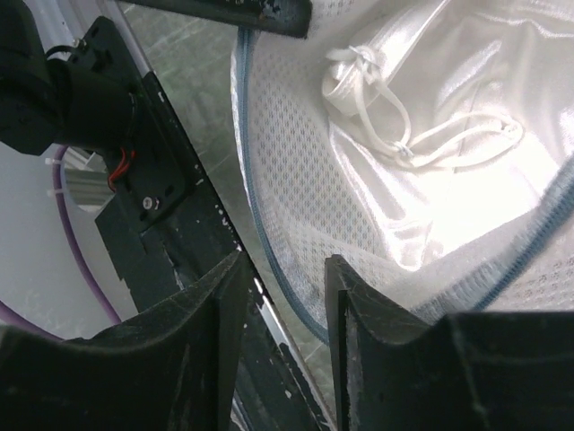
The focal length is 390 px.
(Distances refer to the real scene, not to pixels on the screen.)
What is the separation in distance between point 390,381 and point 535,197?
0.18 m

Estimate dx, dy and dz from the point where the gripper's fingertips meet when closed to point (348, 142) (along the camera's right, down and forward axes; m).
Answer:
(0.032, -0.056, 0.051)

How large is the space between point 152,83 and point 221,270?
26.4cm

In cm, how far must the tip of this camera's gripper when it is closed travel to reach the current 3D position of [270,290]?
12.7

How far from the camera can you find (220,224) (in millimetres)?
293

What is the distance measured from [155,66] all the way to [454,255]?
0.928 ft

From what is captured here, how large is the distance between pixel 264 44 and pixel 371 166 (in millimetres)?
90

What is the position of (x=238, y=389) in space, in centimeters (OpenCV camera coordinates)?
(-3.5, 12.4, 28.0)

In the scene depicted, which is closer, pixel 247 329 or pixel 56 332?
pixel 247 329

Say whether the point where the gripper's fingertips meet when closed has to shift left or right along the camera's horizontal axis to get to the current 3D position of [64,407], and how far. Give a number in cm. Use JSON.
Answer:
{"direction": "left", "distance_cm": 2.3}

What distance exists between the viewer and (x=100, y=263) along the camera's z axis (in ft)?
1.18

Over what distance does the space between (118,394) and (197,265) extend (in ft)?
0.84

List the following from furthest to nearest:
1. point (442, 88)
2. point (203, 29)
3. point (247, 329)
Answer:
point (203, 29) → point (247, 329) → point (442, 88)

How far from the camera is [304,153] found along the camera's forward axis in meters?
0.18

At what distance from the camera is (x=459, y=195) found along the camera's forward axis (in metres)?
0.20

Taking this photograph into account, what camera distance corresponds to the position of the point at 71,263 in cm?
37.8

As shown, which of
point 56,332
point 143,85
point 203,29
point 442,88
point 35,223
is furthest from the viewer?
point 35,223

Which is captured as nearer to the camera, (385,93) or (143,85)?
(385,93)

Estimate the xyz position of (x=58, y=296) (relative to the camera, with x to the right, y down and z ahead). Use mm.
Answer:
(-219, 78, 380)

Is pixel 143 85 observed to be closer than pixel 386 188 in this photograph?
No

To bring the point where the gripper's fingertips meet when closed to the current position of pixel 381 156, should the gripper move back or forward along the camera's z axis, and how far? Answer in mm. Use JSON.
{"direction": "forward", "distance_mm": 59}

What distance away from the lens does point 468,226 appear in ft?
0.66

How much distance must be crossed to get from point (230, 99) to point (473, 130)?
175 mm

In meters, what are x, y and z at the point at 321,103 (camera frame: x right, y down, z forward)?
(0.017, -0.053, 0.183)

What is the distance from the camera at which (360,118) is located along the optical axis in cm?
19.1

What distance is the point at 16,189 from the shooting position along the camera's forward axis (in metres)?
0.43

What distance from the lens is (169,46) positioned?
0.33 m
